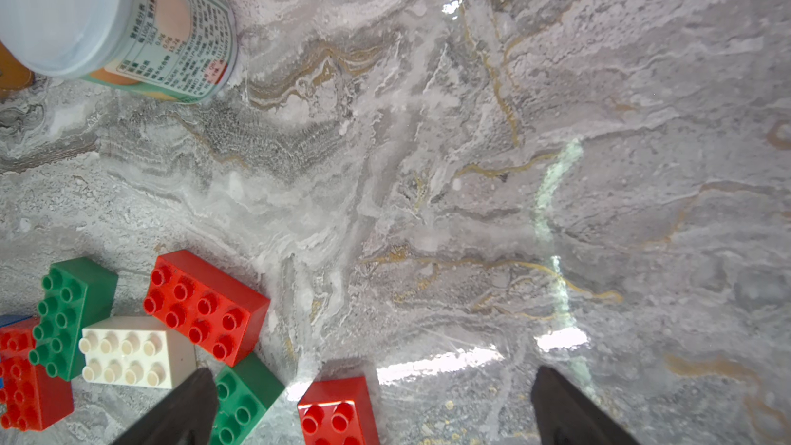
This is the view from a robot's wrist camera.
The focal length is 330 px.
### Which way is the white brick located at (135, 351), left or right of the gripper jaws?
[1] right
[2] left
2

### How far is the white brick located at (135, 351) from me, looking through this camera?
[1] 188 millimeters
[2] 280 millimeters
1

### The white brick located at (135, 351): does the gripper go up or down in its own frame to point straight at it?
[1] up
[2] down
2

